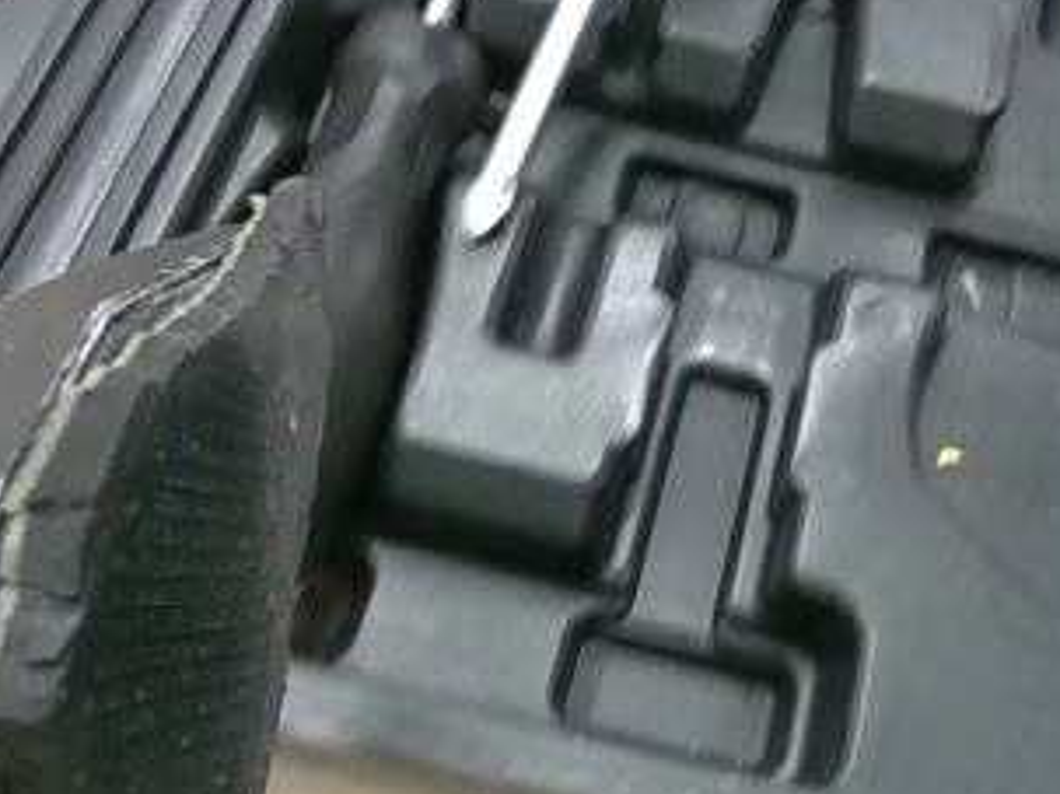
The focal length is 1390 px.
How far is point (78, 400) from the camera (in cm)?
6.4
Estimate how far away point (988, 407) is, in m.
0.18
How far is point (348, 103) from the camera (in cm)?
18.7
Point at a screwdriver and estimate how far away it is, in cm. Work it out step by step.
Location: (407, 96)
Endpoints: (335, 86), (466, 126)
Apparent size = sqrt((466 - 335)^2 + (126 - 86)^2) = 137 px
Actual size ≈ 1.9 cm
Depth = focal length * actual size / apparent size = 1390 * 1.9 / 137 = 19.3 cm
